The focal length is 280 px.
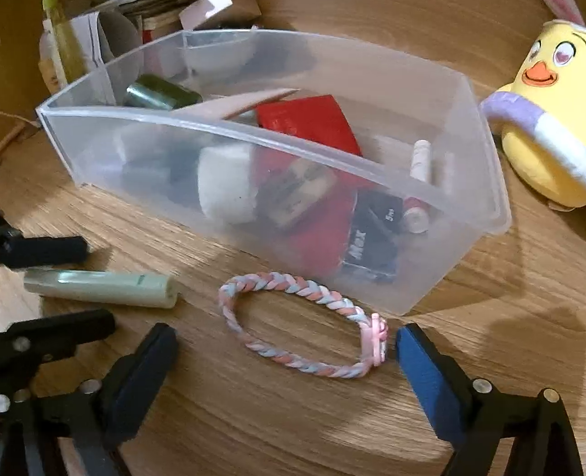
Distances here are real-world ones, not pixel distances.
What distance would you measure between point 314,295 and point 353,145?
0.097m

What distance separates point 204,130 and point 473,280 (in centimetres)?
15.0

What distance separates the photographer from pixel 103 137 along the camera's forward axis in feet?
0.372

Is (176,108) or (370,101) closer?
(176,108)

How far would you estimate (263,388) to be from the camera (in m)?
0.101

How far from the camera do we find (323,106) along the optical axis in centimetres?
17.6

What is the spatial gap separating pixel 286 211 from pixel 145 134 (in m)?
0.067

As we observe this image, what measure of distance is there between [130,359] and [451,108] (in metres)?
0.237

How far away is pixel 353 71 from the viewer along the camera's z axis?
0.184m

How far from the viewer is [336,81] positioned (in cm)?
19.7

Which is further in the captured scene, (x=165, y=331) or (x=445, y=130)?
(x=445, y=130)

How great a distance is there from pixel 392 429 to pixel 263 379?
0.058 metres

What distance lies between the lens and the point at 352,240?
95 millimetres

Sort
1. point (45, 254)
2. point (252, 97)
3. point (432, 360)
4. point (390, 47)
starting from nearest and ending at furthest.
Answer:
point (432, 360) < point (45, 254) < point (252, 97) < point (390, 47)

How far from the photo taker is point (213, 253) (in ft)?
0.465

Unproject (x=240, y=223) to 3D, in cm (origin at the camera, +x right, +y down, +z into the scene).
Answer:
(-2.3, -0.7, 12.1)

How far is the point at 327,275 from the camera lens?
122 millimetres

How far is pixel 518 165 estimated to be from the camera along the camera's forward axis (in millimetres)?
175

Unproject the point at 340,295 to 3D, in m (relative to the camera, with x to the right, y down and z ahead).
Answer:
(0.020, 0.025, 0.119)

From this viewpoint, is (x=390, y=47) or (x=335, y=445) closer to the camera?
(x=335, y=445)

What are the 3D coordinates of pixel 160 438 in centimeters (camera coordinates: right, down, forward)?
(-5.4, 8.1, 8.3)

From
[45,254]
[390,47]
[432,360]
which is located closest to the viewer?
[432,360]

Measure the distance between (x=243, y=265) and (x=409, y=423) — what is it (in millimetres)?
107
